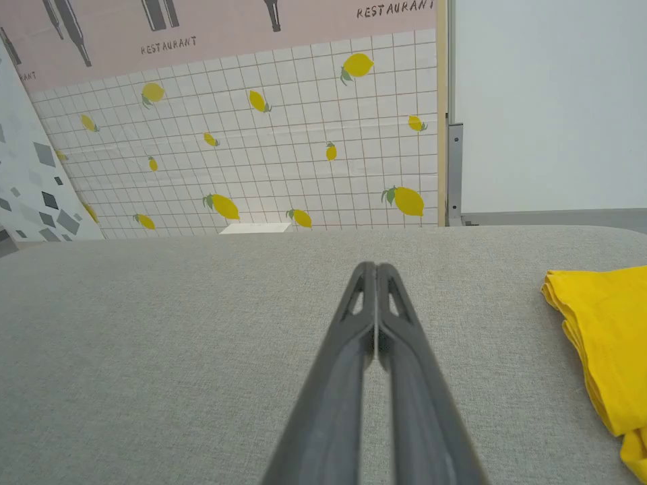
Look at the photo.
the point at (65, 61) depth from viewpoint:
40.2 inches.
Distance (the point at (247, 337), the point at (516, 338)):
8.9 inches.
the point at (317, 79) observed depth:
33.0 inches.
the point at (516, 338) z distance from camera:
9.7 inches.
sensor-to-point at (19, 254) distance:
25.0 inches.
depth of the point at (336, 140):
35.5 inches.
the point at (247, 337) z distance from camera:
11.9 inches.
lens-to-point at (21, 422) distance:
10.8 inches.
